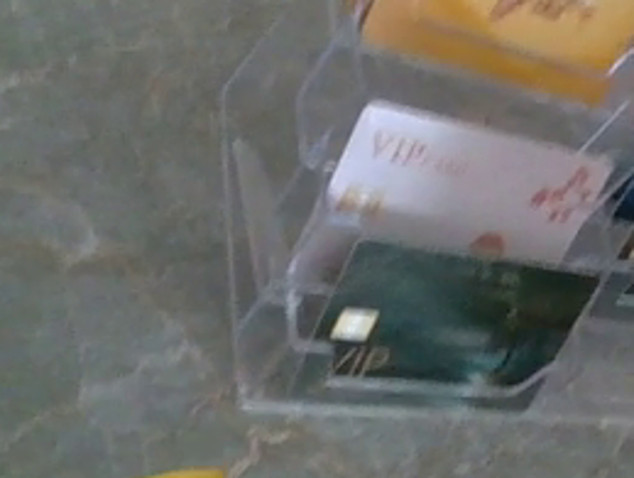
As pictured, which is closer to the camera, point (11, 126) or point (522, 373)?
point (11, 126)

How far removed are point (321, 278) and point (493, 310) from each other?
0.178 feet

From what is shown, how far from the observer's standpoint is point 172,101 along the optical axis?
29.8 cm

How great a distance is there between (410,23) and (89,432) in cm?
12.8

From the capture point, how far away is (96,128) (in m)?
0.28

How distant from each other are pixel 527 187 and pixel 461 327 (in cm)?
4.4

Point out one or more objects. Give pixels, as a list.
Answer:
- acrylic stand (275, 226)

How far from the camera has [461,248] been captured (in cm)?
27.1

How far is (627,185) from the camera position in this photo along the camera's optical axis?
0.958 feet

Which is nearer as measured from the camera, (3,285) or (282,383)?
(3,285)

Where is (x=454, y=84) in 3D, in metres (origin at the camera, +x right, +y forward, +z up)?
(0.038, 0.261, 0.042)

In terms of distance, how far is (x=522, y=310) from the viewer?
0.28 metres

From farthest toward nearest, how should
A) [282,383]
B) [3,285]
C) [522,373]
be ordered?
[522,373] → [282,383] → [3,285]

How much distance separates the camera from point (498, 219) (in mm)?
270

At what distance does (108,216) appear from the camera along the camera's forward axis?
0.27m

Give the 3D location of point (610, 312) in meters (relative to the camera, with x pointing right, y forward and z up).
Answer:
(0.095, 0.304, -0.024)

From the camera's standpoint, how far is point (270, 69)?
323mm

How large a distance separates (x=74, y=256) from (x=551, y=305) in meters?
0.13
